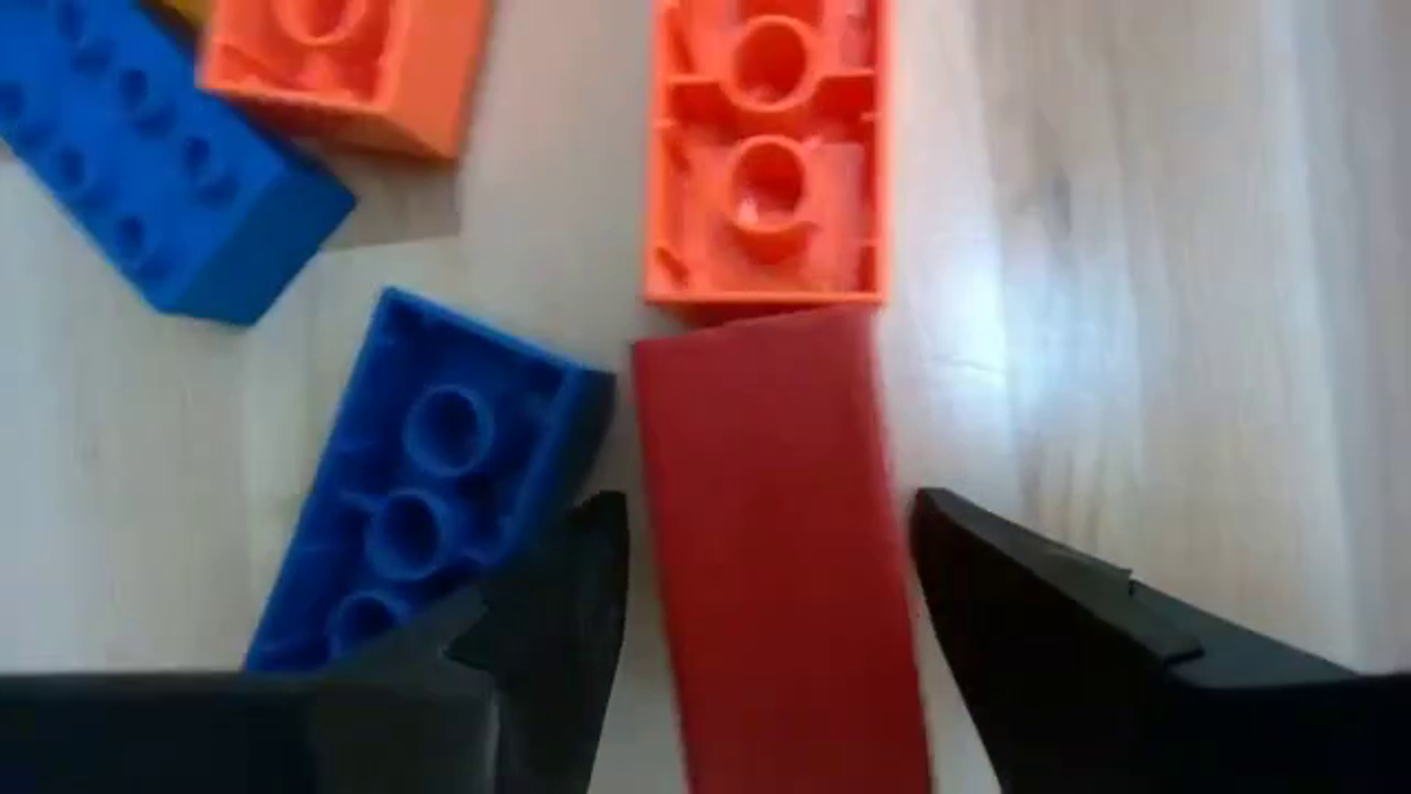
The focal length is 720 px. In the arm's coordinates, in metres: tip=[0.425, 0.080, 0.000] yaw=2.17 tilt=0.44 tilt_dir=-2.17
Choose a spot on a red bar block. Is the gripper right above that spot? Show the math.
Red bar block: pixel (781, 550)
Where the gripper would land: (783, 523)
Offset right in the image: about 0.003 m
Offset up in the image: about 0.001 m
Image right, in the arm's axes = (cos(yaw), sin(yaw)) = (cos(2.17), sin(2.17)) = (-0.564, 0.826)
Image up, in the arm's axes = (-sin(yaw), cos(yaw)) = (-0.826, -0.564)
Move = offset right * image right + offset up * image up = 0.003 * (-0.564, 0.826) + 0.001 * (-0.826, -0.564) = (-0.003, 0.002) m
Target = tip + move = (0.425, 0.080) + (-0.003, 0.002) = (0.422, 0.082) m
Distance to move = sqrt((-0.003)^2 + 0.002^2) = 0.004 m
Lined up (within 0.02 m)? 0.004 < 0.02, so yes
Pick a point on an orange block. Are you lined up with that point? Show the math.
Orange block: pixel (349, 69)
Where the gripper would land: (783, 523)
Offset right in the image: about -0.061 m
Offset up in the image: about 0.067 m
Image right, in the arm's axes = (cos(yaw), sin(yaw)) = (cos(2.17), sin(2.17)) = (-0.564, 0.826)
Image up, in the arm's axes = (-sin(yaw), cos(yaw)) = (-0.826, -0.564)
Move = offset right * image right + offset up * image up = -0.061 * (-0.564, 0.826) + 0.067 * (-0.826, -0.564) = (-0.021, -0.088) m
Target = tip + move = (0.425, 0.080) + (-0.021, -0.088) = (0.404, -0.008) m
Distance to move = sqrt((-0.021)^2 + (-0.088)^2) = 0.090 m
Lined up (within 0.02 m)? 0.090 >= 0.02, so no
